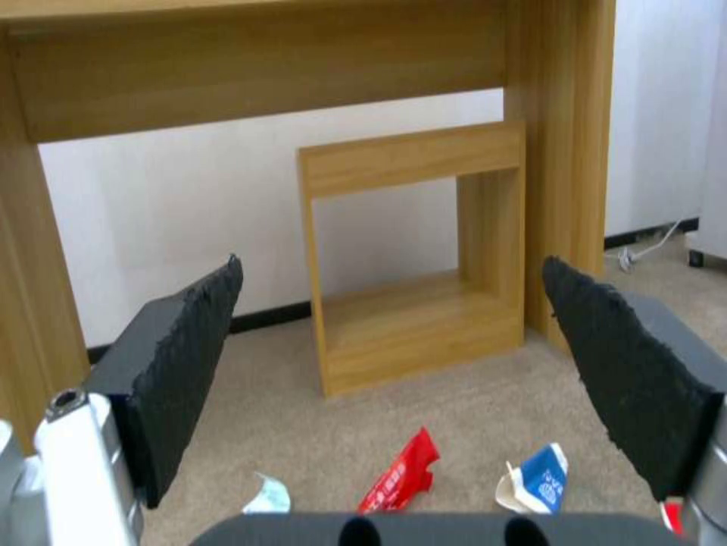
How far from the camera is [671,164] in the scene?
1.67 metres

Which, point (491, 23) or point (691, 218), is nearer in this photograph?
point (491, 23)

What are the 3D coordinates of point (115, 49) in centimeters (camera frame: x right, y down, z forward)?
(-63.0, -42.1, 91.0)

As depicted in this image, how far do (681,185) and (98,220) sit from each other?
2451 mm

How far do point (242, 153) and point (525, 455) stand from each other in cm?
110.8

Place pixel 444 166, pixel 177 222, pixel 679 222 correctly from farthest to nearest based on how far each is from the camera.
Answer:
pixel 679 222, pixel 177 222, pixel 444 166

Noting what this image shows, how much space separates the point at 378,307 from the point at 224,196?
24.58 inches

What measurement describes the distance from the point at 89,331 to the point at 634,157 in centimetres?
226.0

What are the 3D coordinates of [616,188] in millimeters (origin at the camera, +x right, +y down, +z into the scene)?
(1124, -283, 1627)

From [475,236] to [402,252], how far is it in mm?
332

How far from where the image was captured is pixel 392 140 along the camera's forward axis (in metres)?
0.89

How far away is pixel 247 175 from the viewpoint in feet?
4.28

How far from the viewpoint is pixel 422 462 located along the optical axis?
656mm

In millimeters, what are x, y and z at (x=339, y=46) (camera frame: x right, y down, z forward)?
(-73, -473, 1017)

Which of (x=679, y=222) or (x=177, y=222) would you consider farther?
(x=679, y=222)

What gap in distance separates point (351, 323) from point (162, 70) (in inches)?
28.31

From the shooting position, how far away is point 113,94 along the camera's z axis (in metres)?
0.93

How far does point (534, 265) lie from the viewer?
1.08 meters

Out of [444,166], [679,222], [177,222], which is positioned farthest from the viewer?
[679,222]

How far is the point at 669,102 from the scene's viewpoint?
5.273ft

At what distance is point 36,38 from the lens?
874 mm

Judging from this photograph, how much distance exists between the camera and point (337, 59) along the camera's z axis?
102.3 cm
